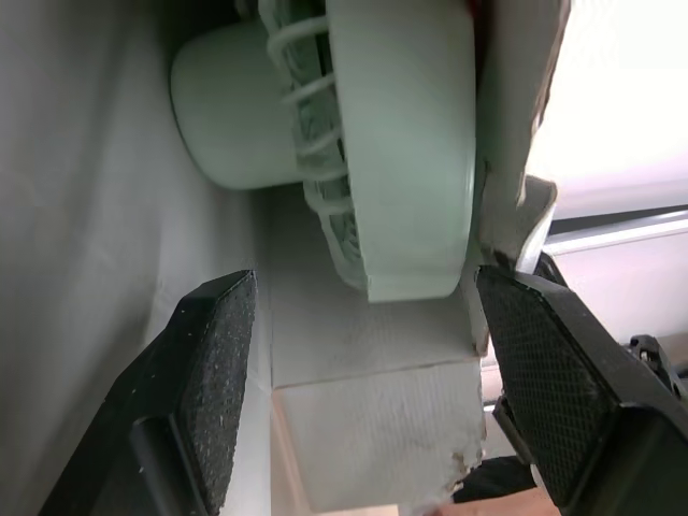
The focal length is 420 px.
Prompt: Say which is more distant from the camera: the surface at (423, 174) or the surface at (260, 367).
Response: surface at (260, 367)

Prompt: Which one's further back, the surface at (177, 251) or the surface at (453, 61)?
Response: surface at (177, 251)

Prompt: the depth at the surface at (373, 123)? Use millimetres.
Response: 71

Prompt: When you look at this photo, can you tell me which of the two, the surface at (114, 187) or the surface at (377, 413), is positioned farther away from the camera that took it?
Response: surface at (377, 413)

